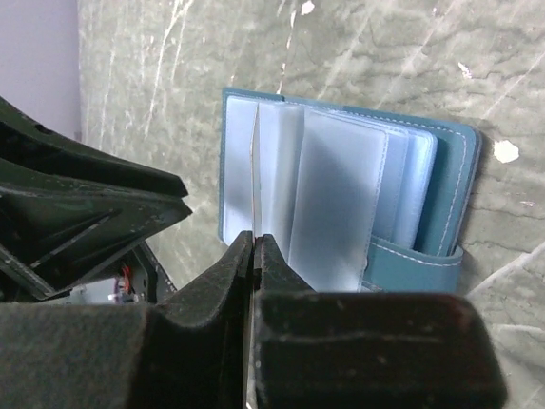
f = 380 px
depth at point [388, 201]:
5.2 inches.
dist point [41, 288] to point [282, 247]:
5.0 inches.
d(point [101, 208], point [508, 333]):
7.3 inches.
